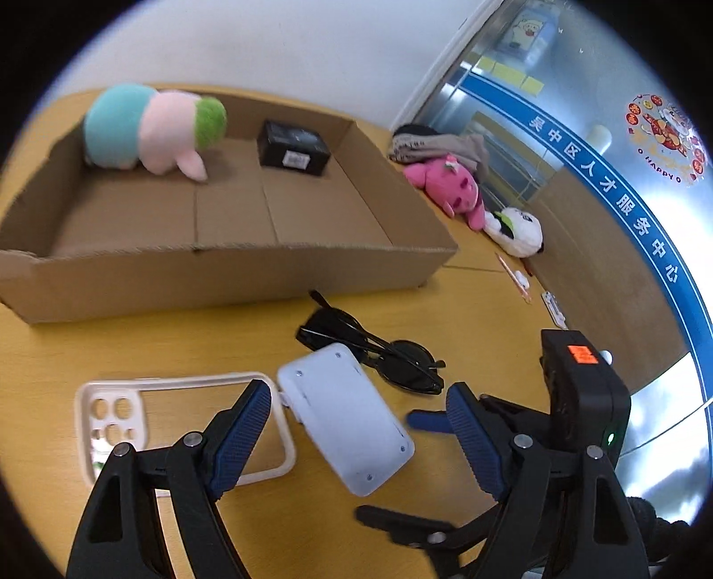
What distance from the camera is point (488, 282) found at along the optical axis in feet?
1.559

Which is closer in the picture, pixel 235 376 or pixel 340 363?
pixel 235 376

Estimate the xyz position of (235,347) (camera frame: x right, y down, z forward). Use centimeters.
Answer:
(-9.2, 3.0, 18.9)

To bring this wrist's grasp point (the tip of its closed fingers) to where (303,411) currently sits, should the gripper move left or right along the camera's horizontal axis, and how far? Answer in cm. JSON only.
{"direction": "left", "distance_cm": 3.6}

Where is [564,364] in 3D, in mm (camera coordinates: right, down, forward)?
(109, 29, 112)

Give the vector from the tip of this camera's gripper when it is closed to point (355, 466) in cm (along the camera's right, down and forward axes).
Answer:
(-0.2, 6.8, 2.6)

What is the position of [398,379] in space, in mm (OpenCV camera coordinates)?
(36, 64, 236)

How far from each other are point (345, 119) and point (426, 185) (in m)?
0.253

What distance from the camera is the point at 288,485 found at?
0.148 meters

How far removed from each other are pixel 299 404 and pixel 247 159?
0.345 metres

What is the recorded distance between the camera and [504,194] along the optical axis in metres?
0.764

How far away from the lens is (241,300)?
0.203m

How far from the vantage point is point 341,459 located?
155 mm

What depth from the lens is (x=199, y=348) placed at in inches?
6.82

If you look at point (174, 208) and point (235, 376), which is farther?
point (174, 208)

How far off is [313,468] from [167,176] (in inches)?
13.37

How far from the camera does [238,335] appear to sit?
19.6 centimetres

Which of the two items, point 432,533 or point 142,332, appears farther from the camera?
point 142,332

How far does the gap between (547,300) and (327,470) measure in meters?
0.695

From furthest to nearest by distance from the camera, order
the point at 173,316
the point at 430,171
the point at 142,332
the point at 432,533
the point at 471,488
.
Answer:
the point at 430,171
the point at 471,488
the point at 173,316
the point at 142,332
the point at 432,533

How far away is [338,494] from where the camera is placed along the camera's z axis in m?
0.159

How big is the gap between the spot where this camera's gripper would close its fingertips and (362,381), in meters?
0.070

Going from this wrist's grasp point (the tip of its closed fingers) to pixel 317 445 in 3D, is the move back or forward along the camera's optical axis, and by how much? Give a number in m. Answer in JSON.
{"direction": "forward", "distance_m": 0.032}

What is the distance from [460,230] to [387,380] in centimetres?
45.5

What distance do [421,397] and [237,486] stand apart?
0.178m

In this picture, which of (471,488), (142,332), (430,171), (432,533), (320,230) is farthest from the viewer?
(430,171)

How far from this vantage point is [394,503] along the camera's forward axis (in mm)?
170
